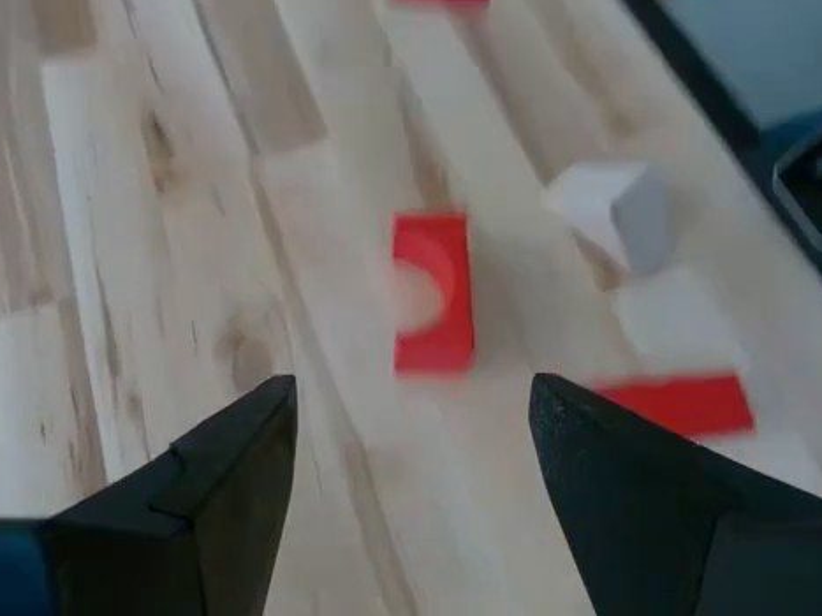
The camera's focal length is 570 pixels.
Horizontal and vertical move so the jaws point at the tan block (inches)?
Answer: The offset is 3.5 in to the right and 0.4 in up.
How much farther forward along the gripper's pointing direction is the tan block than the fingertips (inches)?
Answer: 5.4 in along the approach axis.
